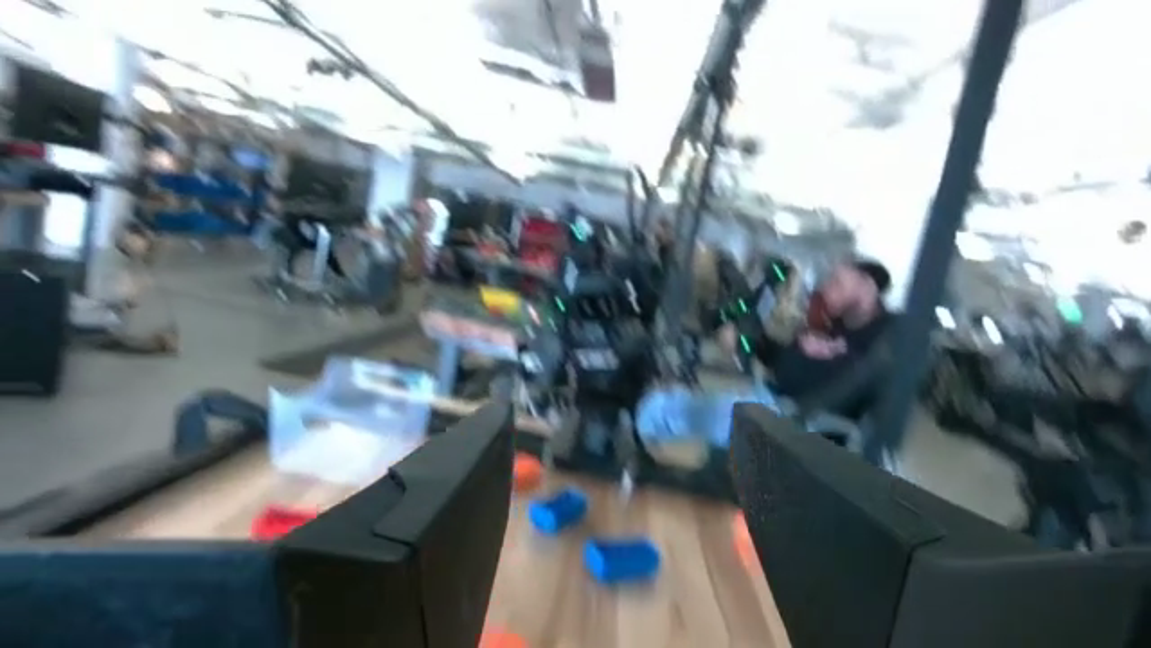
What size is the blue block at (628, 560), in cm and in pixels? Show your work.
Real size ≈ 6.9 cm
Edge pixels: (585, 562), (658, 559)
Size in the image = √((658 - 585)² + (562 - 559)²) = 73 px
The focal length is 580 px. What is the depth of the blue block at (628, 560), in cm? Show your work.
Depth = focal length × real size / size in the image = 580 × 6.9 / 73 = 54.8 cm
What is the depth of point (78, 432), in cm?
240.6
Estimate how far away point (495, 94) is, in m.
4.761
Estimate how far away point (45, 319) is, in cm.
272.1
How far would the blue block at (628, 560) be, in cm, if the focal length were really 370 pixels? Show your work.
Depth = focal length × real size / size in the image = 370 × 6.9 / 73 = 35.0 cm
